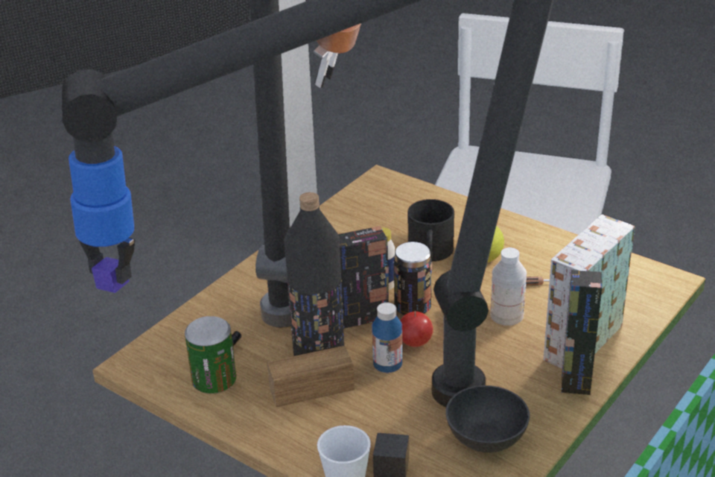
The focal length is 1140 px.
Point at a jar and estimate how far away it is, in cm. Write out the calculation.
Position in the image: (412, 278)
Edge pixels: (412, 242), (412, 311)
Span in the image = 311 - 242 = 69 px
True span ~ 12.3 cm
Depth = focal length * true span / span in the image = 1140 * 12.3 / 69 = 203.2 cm
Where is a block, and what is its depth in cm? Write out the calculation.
Position in the image: (310, 376)
Edge pixels: (269, 385), (352, 366)
Span in the image = sqrt((352 - 269)**2 + (385 - 366)**2) = 85 px
True span ~ 13.7 cm
Depth = focal length * true span / span in the image = 1140 * 13.7 / 85 = 183.7 cm
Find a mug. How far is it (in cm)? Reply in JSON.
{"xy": [432, 226], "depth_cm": 210.8}
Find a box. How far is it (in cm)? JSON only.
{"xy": [590, 255], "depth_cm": 179.5}
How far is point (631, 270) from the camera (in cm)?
211.0
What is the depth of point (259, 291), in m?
2.093
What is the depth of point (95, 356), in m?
3.184
